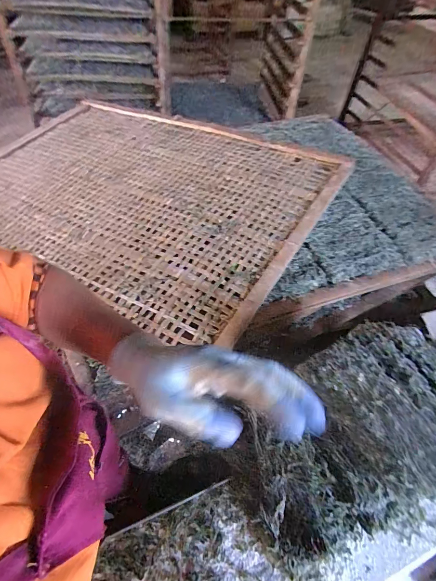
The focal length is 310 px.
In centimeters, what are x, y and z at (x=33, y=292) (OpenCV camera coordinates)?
(-20.3, 0.6, 32.9)

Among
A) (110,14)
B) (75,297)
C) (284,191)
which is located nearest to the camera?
(75,297)

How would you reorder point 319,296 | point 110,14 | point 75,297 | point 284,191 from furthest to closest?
1. point 110,14
2. point 284,191
3. point 319,296
4. point 75,297

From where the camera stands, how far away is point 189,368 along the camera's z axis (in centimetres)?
22.1

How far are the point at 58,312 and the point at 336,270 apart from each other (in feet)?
2.039

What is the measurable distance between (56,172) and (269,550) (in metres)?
1.052

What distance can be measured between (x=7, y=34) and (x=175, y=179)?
7.053 feet

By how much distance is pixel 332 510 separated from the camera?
0.391m

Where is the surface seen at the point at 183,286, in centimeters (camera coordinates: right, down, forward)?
(-7.2, 0.0, 62.8)

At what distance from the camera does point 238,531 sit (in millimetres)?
413

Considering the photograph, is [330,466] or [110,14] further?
[110,14]

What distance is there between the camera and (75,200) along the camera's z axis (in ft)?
2.780

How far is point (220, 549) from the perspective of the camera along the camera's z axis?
0.394m

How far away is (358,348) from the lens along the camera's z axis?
16.80 inches

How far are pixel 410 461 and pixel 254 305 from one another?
0.342 m

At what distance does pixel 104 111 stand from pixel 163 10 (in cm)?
125.0

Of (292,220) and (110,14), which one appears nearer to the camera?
(292,220)

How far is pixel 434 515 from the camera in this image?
46.1 centimetres

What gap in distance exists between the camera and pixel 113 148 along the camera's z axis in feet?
3.386

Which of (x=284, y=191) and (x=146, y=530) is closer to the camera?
(x=146, y=530)

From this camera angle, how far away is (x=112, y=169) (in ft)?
3.095

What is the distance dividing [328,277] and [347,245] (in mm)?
123

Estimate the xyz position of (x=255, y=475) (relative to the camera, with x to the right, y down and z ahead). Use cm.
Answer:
(5.8, 29.6, 44.8)
